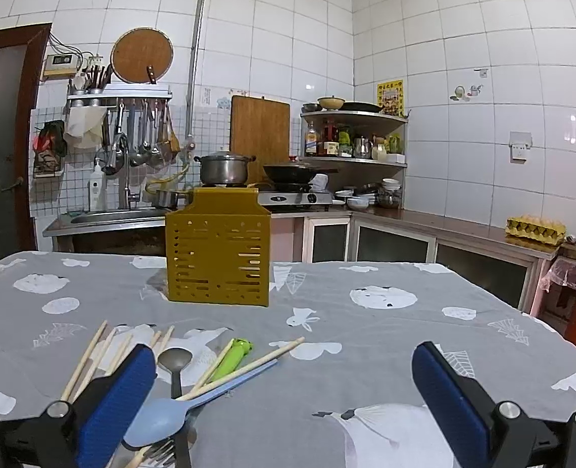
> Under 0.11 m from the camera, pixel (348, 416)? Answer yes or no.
No
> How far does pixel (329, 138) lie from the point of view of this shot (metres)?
2.07 m
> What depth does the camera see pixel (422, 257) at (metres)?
1.37 m
